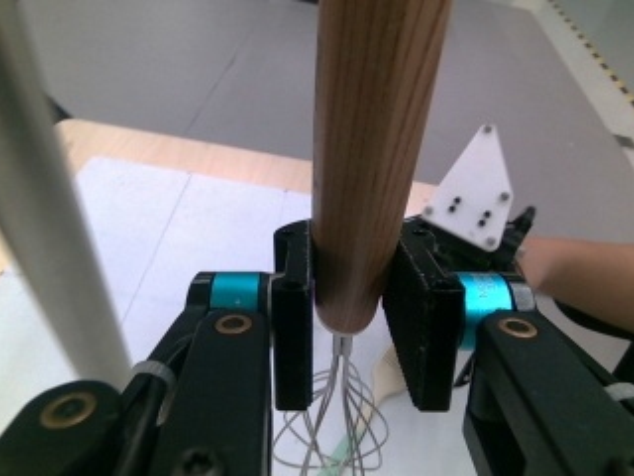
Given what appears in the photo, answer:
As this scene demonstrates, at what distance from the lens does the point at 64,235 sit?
0.325ft

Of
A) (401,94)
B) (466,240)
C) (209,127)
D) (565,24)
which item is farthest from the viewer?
(565,24)

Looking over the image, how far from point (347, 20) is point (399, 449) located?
0.37 m

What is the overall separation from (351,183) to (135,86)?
2020mm

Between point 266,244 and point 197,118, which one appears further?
point 197,118

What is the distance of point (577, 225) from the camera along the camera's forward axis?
5.501 ft

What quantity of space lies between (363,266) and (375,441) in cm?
31.7

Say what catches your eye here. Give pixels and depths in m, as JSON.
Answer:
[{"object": "whisk", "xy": [375, 149], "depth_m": 0.076}]

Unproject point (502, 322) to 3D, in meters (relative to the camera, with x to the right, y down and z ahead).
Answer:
(0.031, 0.014, 0.072)

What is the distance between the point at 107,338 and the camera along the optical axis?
5.25 inches

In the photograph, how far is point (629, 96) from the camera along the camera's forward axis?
2655mm

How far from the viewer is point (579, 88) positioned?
2.60 meters

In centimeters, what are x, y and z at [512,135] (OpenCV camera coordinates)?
(93.3, -48.9, 206.4)

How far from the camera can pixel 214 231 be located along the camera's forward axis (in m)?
0.50

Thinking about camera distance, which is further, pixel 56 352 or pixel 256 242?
pixel 256 242

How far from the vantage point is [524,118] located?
7.262ft

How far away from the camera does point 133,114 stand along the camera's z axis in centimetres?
169.4

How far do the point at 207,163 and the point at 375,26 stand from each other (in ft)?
1.83
